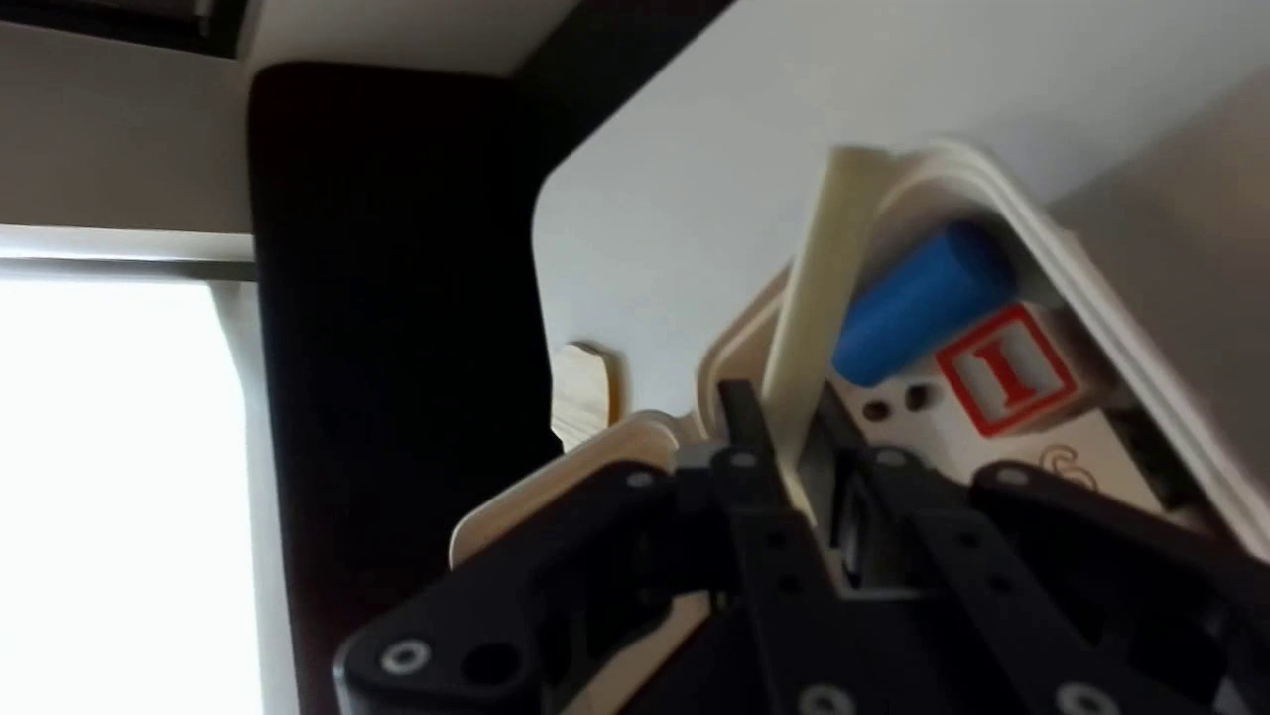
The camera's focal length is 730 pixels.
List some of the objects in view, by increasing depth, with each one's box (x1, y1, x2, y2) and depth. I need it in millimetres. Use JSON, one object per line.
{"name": "light wooden piece", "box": [831, 358, 1162, 514], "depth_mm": 190}
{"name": "red letter block", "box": [936, 303, 1109, 437], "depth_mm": 200}
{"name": "blue cylinder", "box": [831, 222, 1017, 387], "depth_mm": 219}
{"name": "white plastic container", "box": [451, 143, 1270, 712], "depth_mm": 223}
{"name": "light wooden piece", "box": [551, 344, 620, 452], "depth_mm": 451}
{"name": "black chair", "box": [248, 0, 731, 715], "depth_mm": 936}

